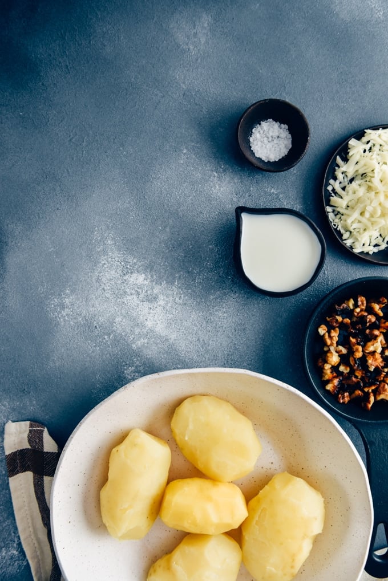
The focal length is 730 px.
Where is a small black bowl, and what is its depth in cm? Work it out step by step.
Position in the image: (285, 243)
Opposite edges: (235, 214), (315, 279)
Apparent span = √((315 - 235)² + (279 - 214)²) = 103 px
Real span ≈ 9.2 cm
Depth = focal length · real span / apparent span = 730 · 9.2 / 103 = 65.2 cm
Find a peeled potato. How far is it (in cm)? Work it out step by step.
Position in the image: (135, 485)
Opposite edges: (121, 539), (148, 434)
Apparent span = √((148 - 121)² + (539 - 434)²) = 108 px
Real span ≈ 8.8 cm
Depth = focal length · real span / apparent span = 730 · 8.8 / 108 = 59.5 cm
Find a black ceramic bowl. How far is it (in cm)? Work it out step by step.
Position in the image: (274, 252)
Opposite edges: (235, 215), (314, 280)
Apparent span = √((314 - 235)² + (280 - 215)²) = 102 px
Real span ≈ 9.1 cm
Depth = focal length · real span / apparent span = 730 · 9.1 / 102 = 65.1 cm
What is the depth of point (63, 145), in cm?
68.4
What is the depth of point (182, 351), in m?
0.681
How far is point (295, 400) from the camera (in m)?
0.620
